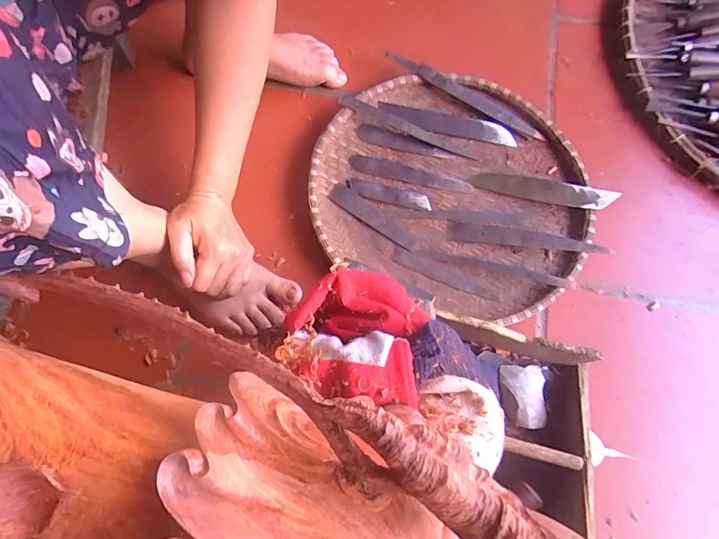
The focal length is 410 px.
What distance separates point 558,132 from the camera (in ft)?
1.80

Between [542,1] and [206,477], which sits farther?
[542,1]

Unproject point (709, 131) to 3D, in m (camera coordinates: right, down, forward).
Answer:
(0.436, -0.171, 0.555)

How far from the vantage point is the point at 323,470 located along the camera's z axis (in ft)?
0.59

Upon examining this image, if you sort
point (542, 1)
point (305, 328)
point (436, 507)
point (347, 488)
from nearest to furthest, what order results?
point (436, 507) → point (347, 488) → point (305, 328) → point (542, 1)

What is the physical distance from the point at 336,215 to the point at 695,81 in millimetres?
499

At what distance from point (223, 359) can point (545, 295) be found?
38.2 cm

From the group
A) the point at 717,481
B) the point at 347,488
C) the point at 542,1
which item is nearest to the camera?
the point at 347,488

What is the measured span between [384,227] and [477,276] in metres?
0.13

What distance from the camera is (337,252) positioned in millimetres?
498

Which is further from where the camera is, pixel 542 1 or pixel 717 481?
pixel 542 1

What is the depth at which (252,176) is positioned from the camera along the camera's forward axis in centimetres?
53.3

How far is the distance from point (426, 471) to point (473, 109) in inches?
20.34

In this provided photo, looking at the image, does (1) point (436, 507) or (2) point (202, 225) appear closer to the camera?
(1) point (436, 507)

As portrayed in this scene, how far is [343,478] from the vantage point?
179mm

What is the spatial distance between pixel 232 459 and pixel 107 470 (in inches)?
2.50

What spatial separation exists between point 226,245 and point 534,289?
0.36 metres

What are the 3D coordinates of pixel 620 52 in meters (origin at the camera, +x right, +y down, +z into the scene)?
(0.347, -0.290, 0.593)

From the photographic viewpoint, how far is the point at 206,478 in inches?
6.05

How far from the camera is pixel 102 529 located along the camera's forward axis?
0.17 m

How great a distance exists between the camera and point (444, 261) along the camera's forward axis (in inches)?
20.19

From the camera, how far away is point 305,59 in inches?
21.44

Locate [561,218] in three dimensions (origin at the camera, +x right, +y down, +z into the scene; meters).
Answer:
(0.250, -0.062, 0.535)
